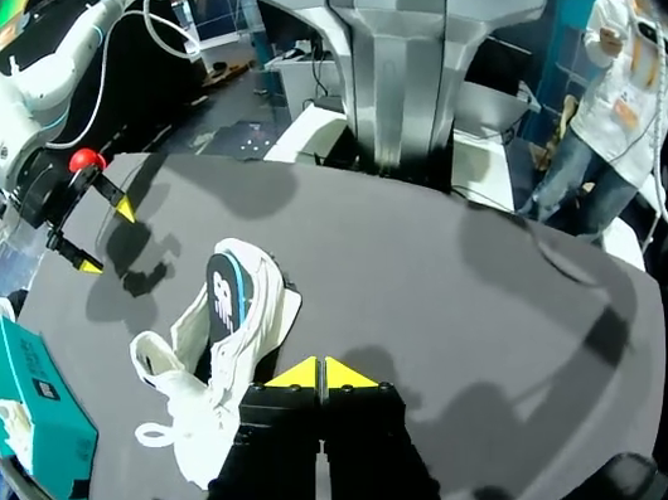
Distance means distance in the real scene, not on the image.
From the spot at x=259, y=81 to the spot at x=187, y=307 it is 333.4 cm.
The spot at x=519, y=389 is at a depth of 24.1 cm.
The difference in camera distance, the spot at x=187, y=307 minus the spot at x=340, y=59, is -23.9 cm.
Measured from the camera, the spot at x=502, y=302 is 30.8 cm away.
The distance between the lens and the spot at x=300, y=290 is 35.0 cm.
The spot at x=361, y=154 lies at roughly 84.9 cm from the camera.
